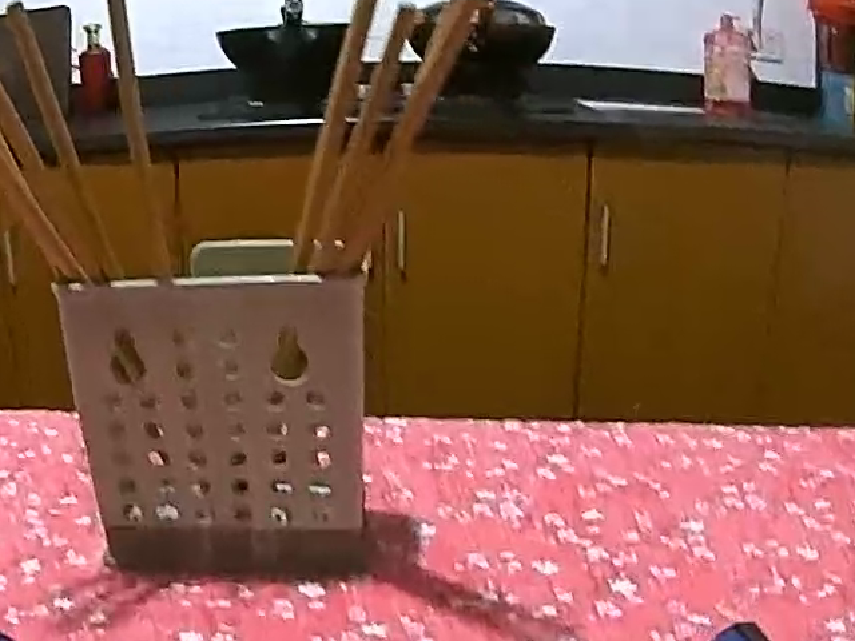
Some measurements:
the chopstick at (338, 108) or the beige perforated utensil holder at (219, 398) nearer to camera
the chopstick
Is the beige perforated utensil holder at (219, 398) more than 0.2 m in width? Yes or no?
no
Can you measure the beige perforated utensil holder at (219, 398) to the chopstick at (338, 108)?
roughly 0.132 m
